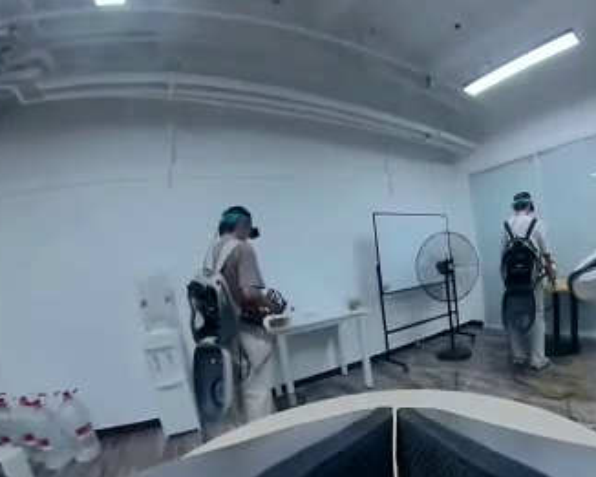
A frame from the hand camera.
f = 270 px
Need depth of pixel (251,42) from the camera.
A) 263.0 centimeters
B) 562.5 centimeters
A
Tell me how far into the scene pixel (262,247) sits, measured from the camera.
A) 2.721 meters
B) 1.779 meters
A
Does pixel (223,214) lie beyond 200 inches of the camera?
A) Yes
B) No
B
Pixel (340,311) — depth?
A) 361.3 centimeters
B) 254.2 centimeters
B
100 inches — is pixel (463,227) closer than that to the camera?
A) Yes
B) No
B
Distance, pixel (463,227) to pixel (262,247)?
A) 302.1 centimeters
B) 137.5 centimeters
A
